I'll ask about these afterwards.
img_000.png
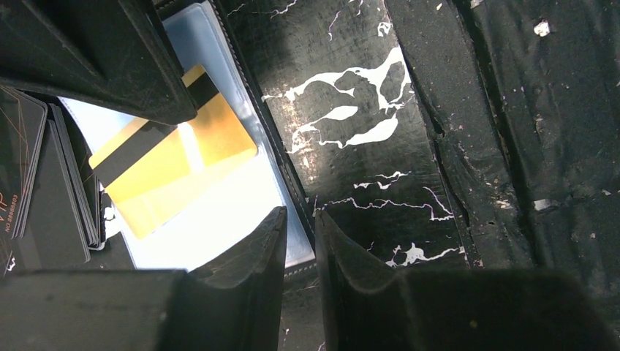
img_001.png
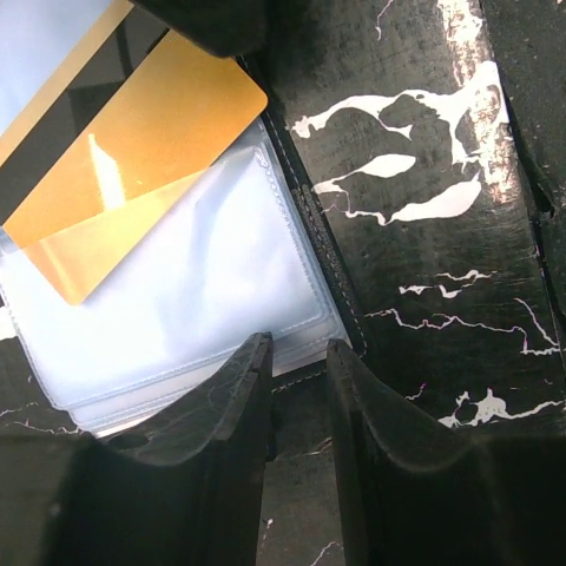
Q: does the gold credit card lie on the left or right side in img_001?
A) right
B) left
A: B)
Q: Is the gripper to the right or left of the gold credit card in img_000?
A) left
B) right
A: B)
